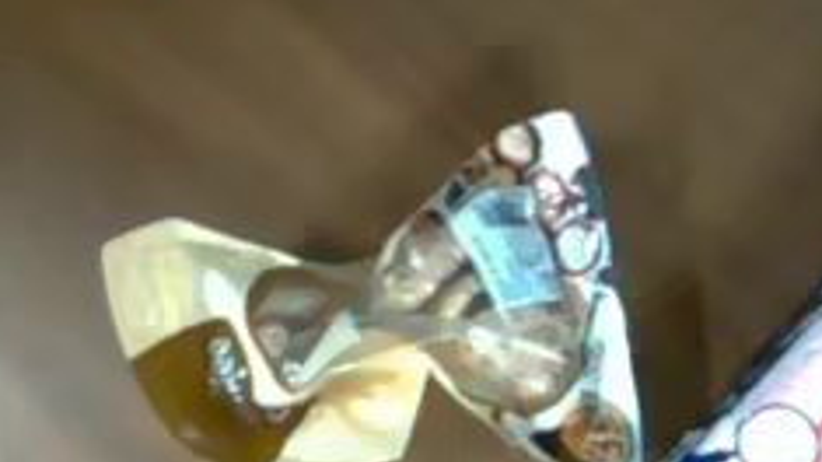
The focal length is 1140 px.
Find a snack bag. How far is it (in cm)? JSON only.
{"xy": [285, 348], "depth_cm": 44.4}
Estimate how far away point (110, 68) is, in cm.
53.4
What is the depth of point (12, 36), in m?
0.545
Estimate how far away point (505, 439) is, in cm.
42.6
